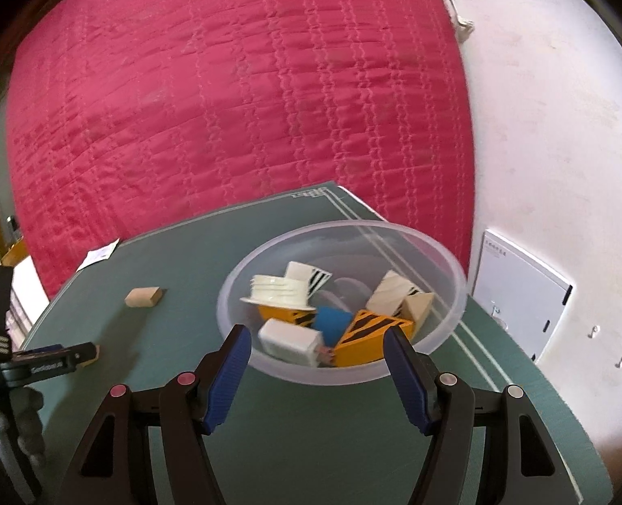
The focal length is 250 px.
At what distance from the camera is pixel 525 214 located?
0.542 metres

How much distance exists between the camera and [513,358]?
13.7cm

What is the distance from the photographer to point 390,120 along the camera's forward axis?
594 mm

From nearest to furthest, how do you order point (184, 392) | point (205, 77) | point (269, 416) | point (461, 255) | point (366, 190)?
point (184, 392), point (269, 416), point (205, 77), point (366, 190), point (461, 255)

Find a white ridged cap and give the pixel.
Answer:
(278,292)

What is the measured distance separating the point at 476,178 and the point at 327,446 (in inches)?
35.62

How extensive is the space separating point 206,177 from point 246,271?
17.27 inches

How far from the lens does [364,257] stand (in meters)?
0.300

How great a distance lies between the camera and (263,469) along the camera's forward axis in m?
0.109

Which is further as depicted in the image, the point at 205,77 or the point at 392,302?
the point at 205,77

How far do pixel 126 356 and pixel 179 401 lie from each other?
0.758ft

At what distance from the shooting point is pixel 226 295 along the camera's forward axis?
0.223 metres

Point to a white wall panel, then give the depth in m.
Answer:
[517, 297], 0.611 m

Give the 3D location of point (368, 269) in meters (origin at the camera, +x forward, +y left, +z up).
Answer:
(0.280, -0.065, -0.019)

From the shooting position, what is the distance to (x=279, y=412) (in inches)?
5.83

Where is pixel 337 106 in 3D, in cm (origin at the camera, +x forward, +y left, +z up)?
(56.3, -6.7, 37.8)

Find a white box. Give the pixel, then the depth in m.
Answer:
[289, 338], 0.169 m

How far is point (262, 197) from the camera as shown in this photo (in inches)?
25.00

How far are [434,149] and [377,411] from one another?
73.1 centimetres

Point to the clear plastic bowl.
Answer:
[435, 345]

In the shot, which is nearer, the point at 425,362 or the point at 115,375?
the point at 425,362
